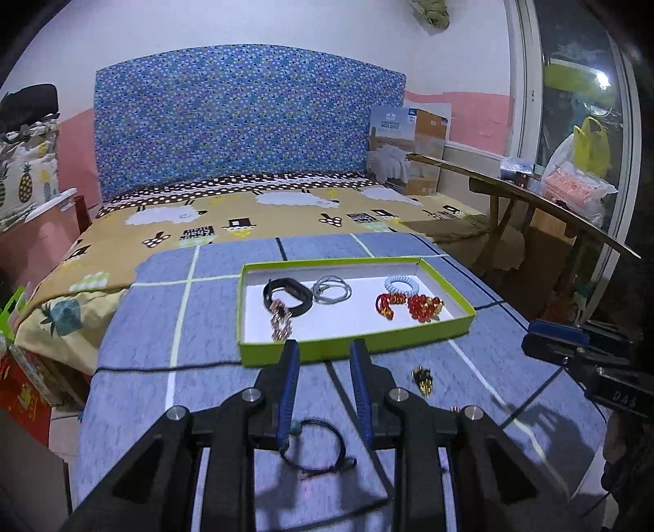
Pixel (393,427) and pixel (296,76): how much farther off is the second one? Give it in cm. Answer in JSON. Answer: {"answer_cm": 100.8}
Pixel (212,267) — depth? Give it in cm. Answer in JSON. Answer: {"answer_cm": 37.7}
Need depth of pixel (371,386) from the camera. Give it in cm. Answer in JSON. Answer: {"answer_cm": 8.5}
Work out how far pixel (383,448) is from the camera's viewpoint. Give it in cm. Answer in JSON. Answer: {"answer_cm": 6.6}
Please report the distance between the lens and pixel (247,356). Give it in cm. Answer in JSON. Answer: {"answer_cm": 21.8}
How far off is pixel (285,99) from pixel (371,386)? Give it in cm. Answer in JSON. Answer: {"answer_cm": 151.0}
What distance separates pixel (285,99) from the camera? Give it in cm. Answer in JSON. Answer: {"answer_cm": 113.6}
